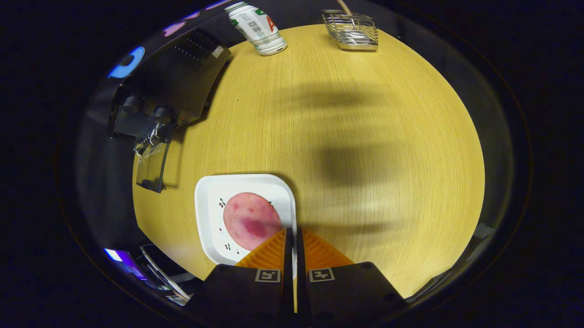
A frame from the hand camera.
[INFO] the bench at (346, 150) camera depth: 145 millimetres
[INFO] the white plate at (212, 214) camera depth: 186 millimetres
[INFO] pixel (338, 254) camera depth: 89 millimetres
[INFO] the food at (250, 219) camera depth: 163 millimetres
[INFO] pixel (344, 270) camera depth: 62 millimetres
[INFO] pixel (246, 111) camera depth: 192 millimetres
